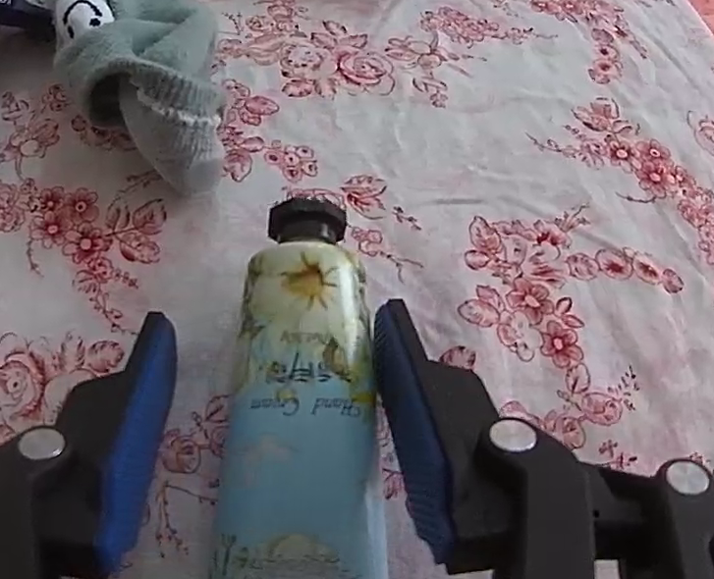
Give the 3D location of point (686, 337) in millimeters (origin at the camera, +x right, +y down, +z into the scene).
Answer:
(84, 15, 138)

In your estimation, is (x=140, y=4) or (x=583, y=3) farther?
(x=583, y=3)

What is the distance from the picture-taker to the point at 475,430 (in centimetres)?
8.4

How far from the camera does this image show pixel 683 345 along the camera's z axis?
137 millimetres

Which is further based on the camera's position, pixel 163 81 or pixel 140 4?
pixel 140 4

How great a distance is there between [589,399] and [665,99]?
0.113 metres

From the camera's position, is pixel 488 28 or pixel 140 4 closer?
pixel 140 4

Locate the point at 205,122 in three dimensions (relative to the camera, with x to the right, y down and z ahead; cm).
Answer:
(-3.4, -3.8, 13.0)

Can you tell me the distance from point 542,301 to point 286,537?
0.084 metres

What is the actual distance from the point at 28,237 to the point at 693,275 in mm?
177

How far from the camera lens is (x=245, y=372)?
0.351 ft

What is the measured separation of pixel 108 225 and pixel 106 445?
84mm

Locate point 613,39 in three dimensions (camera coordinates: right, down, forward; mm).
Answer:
(97, -86, 193)

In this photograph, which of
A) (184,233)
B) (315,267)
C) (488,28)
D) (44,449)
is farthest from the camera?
(488,28)

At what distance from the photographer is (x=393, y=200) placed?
153 millimetres

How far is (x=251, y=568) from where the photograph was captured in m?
0.085

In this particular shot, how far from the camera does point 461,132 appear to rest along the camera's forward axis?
16.6 cm

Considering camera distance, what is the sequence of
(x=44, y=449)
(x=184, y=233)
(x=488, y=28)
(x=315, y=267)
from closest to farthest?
1. (x=44, y=449)
2. (x=315, y=267)
3. (x=184, y=233)
4. (x=488, y=28)

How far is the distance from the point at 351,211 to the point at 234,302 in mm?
38

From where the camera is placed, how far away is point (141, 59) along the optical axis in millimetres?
124

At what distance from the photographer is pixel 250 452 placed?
0.097m

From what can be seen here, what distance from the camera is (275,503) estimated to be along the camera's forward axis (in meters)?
0.091
